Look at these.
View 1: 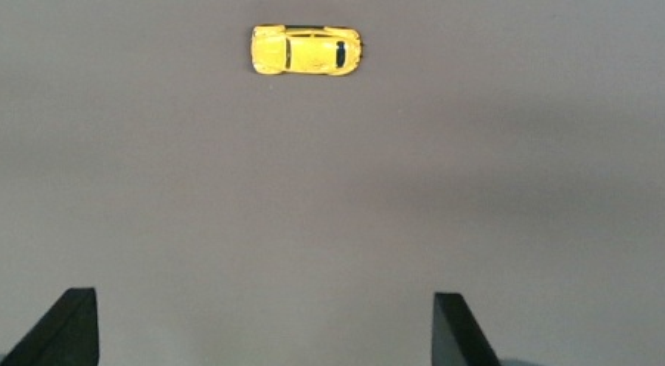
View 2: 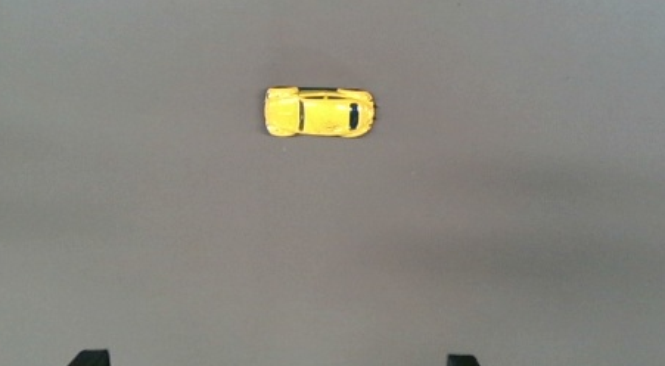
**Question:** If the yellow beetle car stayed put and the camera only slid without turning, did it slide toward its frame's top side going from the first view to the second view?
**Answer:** Yes

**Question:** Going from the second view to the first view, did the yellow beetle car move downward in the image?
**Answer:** No

